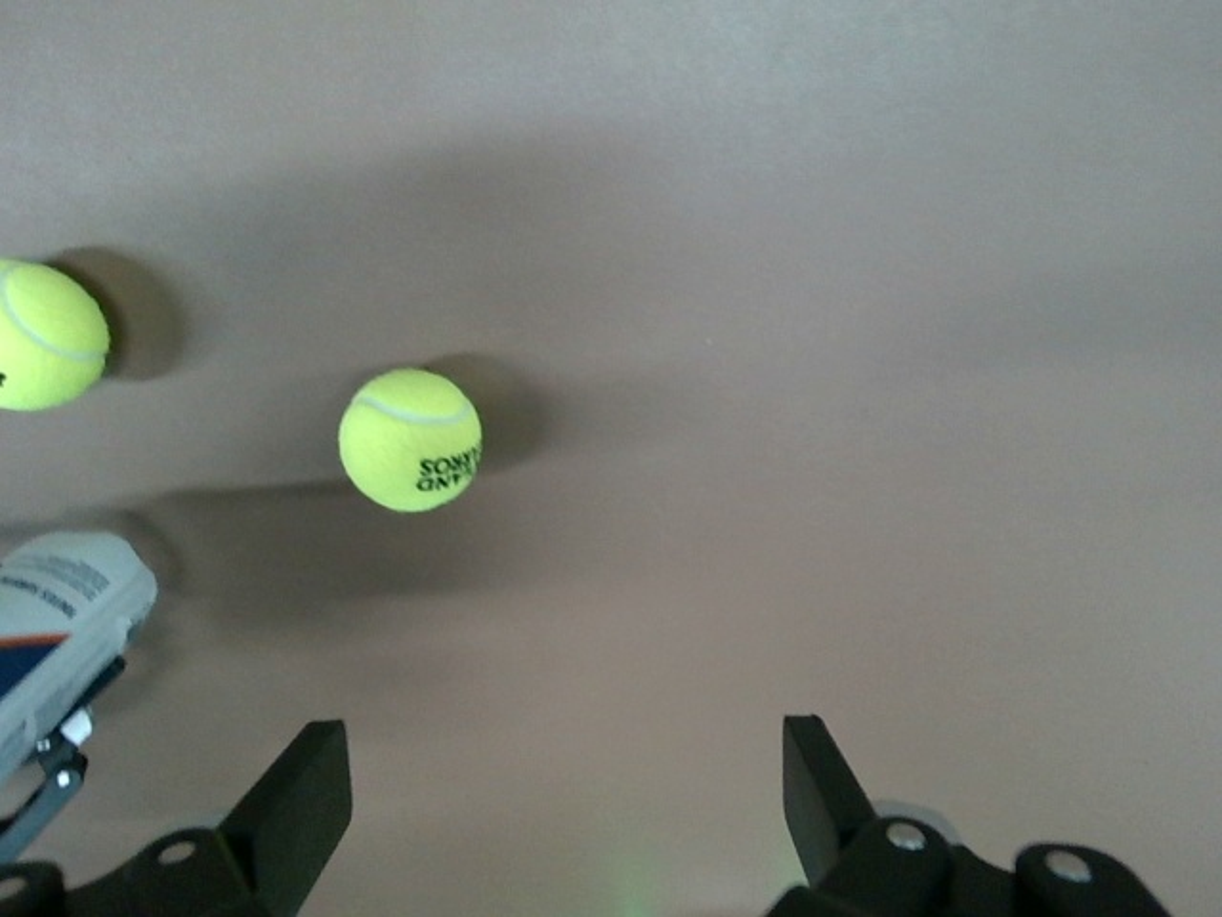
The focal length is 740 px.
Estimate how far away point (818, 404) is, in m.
0.392
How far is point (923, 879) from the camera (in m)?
0.095
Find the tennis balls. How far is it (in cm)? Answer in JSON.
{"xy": [42, 335], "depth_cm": 32.5}
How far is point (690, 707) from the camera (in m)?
0.487
